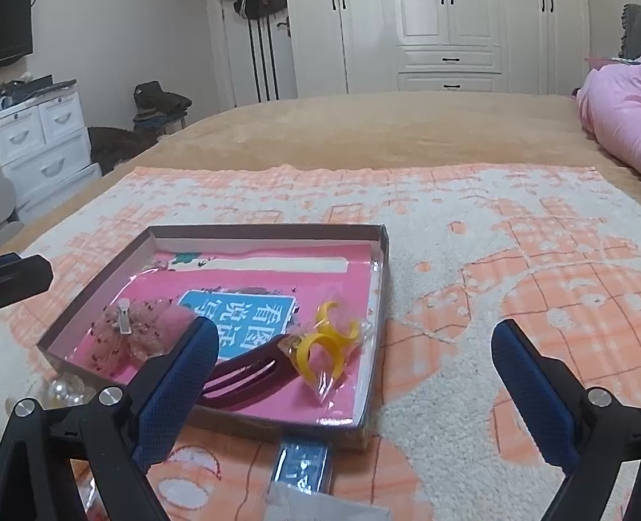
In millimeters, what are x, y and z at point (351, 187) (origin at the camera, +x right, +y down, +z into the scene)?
(46, -109, 515)

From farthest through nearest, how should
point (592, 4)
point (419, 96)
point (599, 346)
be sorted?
point (592, 4)
point (419, 96)
point (599, 346)

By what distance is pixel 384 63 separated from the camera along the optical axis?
2250 mm

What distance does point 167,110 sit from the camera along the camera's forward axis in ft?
6.89

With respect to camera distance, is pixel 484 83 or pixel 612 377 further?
pixel 484 83

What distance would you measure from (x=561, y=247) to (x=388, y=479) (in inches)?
11.98

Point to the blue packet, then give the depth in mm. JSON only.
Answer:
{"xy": [303, 463], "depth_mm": 172}

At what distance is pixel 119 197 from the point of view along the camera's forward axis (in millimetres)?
641

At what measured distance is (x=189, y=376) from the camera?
0.09m

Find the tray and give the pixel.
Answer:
[370,355]

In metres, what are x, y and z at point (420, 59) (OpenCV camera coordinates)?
(0.707, -1.449, 2.168)

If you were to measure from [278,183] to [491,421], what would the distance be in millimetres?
477

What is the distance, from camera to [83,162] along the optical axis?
4.543 ft

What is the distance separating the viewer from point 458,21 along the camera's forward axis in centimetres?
193.4

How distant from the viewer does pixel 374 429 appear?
207 mm

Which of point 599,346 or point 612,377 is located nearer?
point 612,377

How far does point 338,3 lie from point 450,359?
265.4 cm

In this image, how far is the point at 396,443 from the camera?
0.20 metres

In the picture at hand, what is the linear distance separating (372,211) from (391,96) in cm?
114.0
